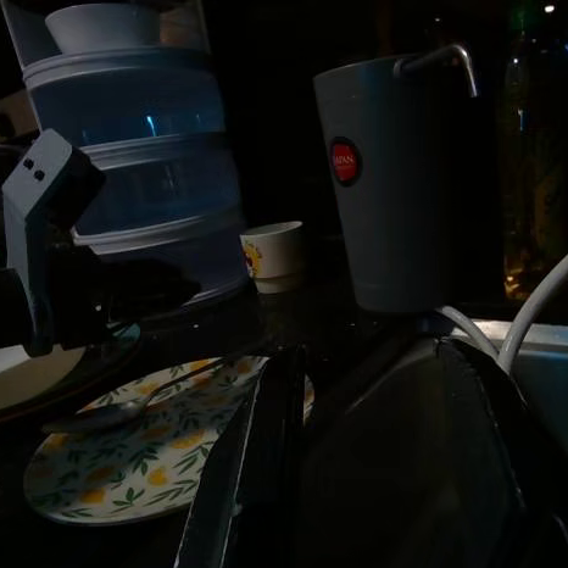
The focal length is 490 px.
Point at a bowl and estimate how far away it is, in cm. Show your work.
Location: (87, 27)
Endpoints: (50, 32), (159, 21)
Size in pixels = √((159 − 50)² + (32 − 21)²) = 110 px
Real size ≈ 12.3 cm
Depth = focal length × real size ÷ size in pixels = 490 × 12.3 ÷ 110 = 54.8 cm
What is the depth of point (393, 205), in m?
0.448
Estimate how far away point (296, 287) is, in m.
0.634
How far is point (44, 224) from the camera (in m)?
0.270
